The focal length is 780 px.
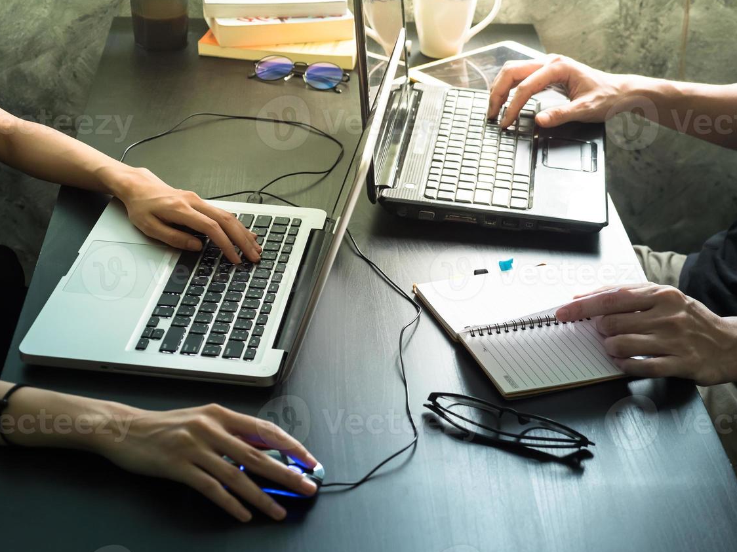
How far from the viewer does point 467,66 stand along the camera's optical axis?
143 cm

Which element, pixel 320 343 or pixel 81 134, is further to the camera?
pixel 81 134

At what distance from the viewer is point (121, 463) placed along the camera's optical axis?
0.69m

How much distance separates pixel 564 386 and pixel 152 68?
0.96 metres

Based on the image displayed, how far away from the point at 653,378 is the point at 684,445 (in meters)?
0.10

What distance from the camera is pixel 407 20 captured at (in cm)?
159

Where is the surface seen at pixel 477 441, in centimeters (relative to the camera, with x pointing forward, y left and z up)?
(76, -10, -16)

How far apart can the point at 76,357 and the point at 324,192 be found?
0.45 meters

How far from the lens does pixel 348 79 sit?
1.39 m

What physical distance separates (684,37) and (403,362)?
1161mm

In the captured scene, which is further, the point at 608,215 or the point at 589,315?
the point at 608,215

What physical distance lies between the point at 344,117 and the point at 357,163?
0.25m

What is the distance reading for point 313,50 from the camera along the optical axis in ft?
4.64

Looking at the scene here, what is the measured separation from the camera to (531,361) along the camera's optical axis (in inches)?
32.9

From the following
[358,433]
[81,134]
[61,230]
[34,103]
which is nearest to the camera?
[358,433]

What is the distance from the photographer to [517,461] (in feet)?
2.44

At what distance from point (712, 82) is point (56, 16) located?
137cm

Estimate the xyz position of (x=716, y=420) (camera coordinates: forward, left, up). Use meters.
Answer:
(1.06, -0.46, -0.19)

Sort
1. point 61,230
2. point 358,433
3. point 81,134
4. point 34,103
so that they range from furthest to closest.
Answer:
point 34,103 → point 81,134 → point 61,230 → point 358,433

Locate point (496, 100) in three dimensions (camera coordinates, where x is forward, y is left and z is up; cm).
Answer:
(125, -20, 28)

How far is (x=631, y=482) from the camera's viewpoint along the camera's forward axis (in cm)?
72

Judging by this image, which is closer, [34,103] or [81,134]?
[81,134]

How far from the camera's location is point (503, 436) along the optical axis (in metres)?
0.76
